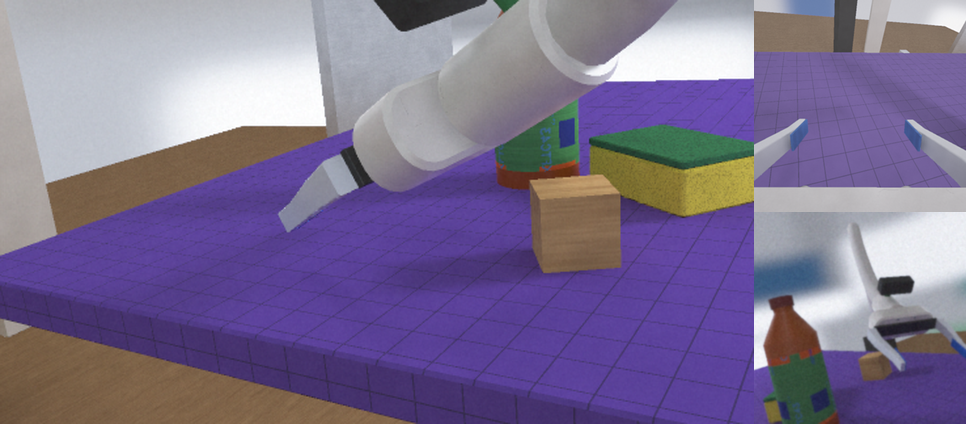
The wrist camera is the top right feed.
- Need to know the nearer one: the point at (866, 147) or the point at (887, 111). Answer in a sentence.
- The nearer one is the point at (866, 147).
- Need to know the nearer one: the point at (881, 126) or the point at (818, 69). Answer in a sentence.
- The nearer one is the point at (881, 126).
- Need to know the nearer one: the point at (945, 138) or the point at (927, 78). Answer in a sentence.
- The nearer one is the point at (945, 138).
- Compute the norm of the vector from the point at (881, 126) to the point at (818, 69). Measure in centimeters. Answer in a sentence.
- They're about 17.3cm apart.
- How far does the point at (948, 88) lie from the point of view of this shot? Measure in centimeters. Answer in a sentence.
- That's 31.5cm.
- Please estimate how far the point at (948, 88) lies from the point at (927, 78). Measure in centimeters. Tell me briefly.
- About 4.6cm.
